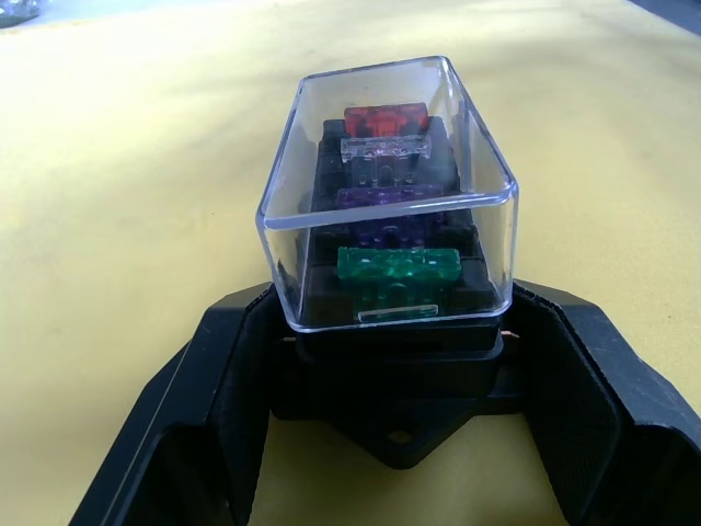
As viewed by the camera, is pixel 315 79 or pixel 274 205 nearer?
pixel 274 205

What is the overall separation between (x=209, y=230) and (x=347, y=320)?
83 mm

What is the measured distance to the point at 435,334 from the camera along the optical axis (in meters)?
0.07

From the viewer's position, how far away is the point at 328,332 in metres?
0.07

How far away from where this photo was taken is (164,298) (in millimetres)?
119

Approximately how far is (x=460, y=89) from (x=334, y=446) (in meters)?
0.09

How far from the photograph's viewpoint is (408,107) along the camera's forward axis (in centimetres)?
11.0

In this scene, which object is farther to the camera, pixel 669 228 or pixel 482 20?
pixel 482 20

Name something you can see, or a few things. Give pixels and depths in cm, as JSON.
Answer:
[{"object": "fuse box", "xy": [393, 361], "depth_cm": 7.5}]

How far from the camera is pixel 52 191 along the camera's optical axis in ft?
0.55

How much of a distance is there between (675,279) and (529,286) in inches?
2.14

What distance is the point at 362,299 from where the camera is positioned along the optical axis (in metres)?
0.07

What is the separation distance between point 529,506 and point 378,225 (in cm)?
5.9

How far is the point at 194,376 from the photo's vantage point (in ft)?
0.20

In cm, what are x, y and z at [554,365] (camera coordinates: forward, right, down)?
(7.1, 3.3, 1.7)

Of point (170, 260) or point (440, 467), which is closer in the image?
point (440, 467)

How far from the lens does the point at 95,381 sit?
100mm

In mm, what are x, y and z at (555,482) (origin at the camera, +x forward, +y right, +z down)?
(74, 35, 38)
